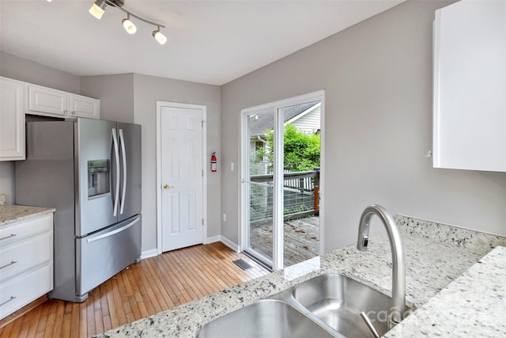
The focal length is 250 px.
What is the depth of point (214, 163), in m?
3.926
